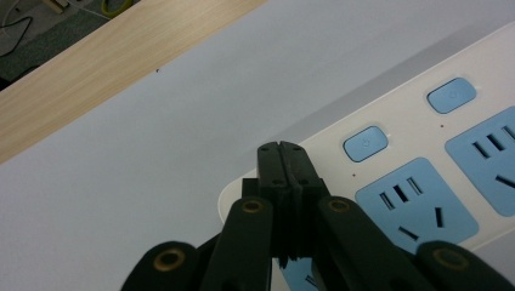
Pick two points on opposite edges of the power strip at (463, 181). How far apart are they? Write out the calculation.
Actual size ≈ 7.0 cm
Edge pixels: (406, 81), (496, 238)
Apparent size = √((496 − 406)² + (238 − 81)²) = 181 px
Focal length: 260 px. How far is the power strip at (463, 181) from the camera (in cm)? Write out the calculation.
Depth = focal length × actual size / apparent size = 260 × 7.0 / 181 = 10.1 cm
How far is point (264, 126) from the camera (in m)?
0.162
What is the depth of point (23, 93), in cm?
25.0
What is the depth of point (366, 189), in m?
0.111
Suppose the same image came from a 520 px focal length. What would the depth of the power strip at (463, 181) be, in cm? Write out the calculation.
Depth = focal length × actual size / apparent size = 520 × 7.0 / 181 = 20.1 cm
